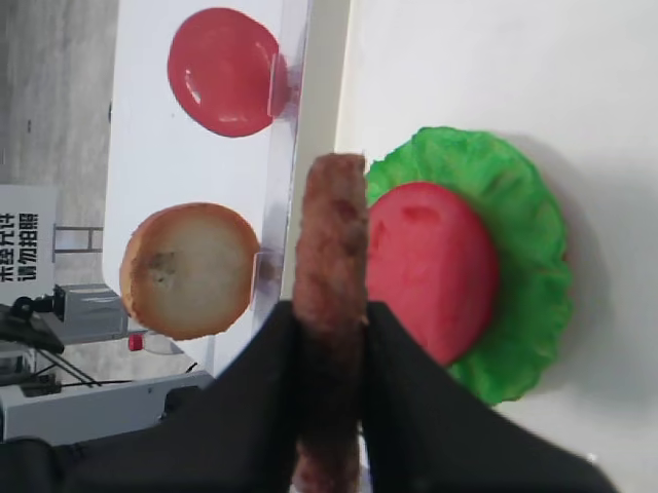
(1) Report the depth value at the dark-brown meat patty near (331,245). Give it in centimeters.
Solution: ~10.1 cm
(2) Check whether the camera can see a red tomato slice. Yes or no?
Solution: Yes
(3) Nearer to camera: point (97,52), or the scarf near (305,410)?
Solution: I can't answer that: there isn't a scarf in the photo.
